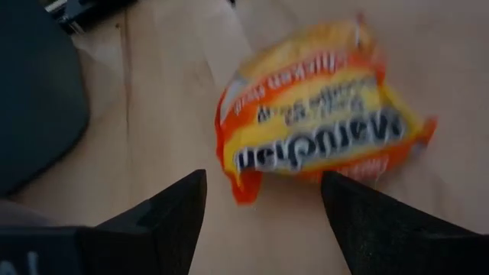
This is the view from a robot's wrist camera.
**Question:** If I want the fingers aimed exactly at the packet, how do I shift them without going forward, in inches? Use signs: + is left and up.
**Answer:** [-0.9, 1.0]

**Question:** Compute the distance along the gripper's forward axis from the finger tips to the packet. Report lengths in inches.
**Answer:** 0.8

